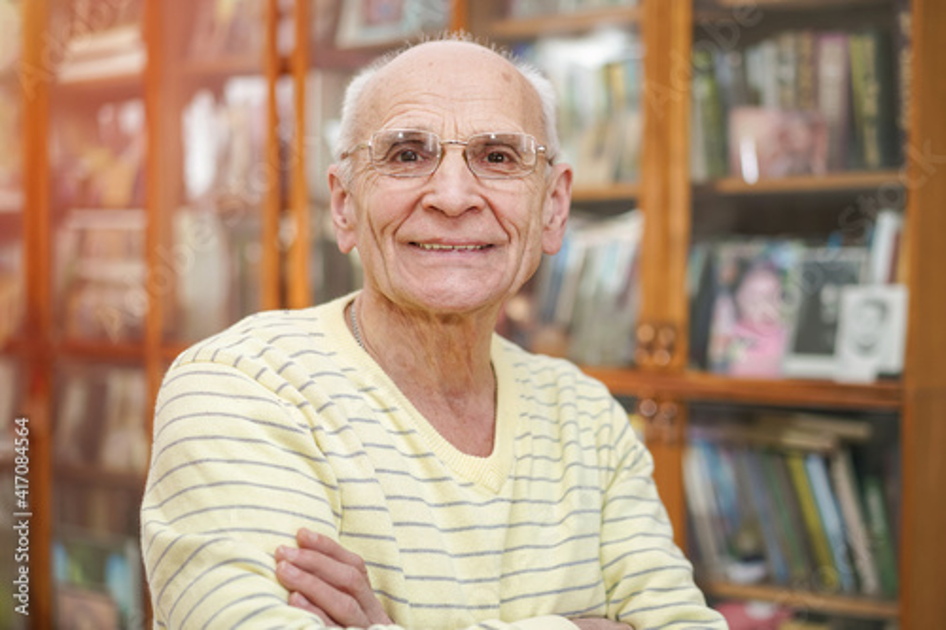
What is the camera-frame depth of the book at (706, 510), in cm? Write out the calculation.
Edges: (690, 444), (715, 578)
Actual size across the view ≈ 34.4 cm
Size in the image = √((715 − 690)² + (578 − 444)²) = 136 px
Focal length ≈ 1040 px
Depth = focal length × actual size ÷ size in the image = 1040 × 34.4 ÷ 136 = 263.1 cm
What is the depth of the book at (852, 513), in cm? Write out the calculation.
Edges: (837, 449), (872, 595)
Actual size across the view ≈ 35.1 cm
Size in the image = √((872 − 837)² + (595 − 449)²) = 150 px
Depth = focal length × actual size ÷ size in the image = 1040 × 35.1 ÷ 150 = 243.4 cm
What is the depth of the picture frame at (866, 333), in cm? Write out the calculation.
Edges: (870, 284), (870, 381)
Actual size across the view ≈ 22.0 cm
Size in the image = 381 − 284 = 97 px
Depth = focal length × actual size ÷ size in the image = 1040 × 22.0 ÷ 97 = 235.9 cm
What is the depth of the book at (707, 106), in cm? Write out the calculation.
Edges: (708, 48), (708, 179)
Actual size across the view ≈ 33.1 cm
Size in the image = 179 − 48 = 131 px
Depth = focal length × actual size ÷ size in the image = 1040 × 33.1 ÷ 131 = 262.8 cm
